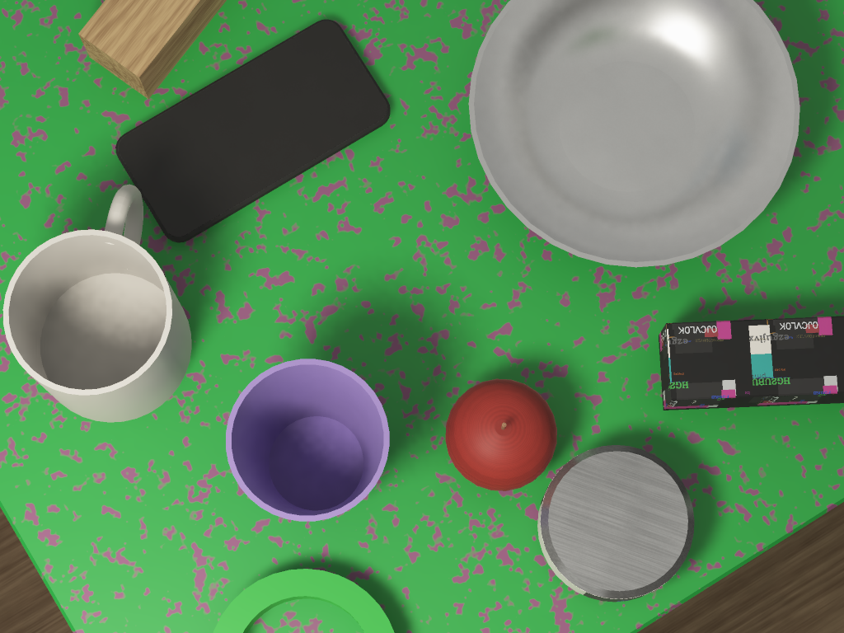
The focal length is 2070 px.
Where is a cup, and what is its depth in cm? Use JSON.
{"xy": [307, 440], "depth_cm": 117.5}
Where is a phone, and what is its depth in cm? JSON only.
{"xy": [252, 130], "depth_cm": 120.6}
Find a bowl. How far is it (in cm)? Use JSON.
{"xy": [635, 123], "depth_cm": 121.2}
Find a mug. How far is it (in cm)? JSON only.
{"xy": [99, 319], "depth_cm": 118.8}
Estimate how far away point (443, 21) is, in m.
1.23
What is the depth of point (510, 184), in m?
1.18
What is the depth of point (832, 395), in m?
1.15
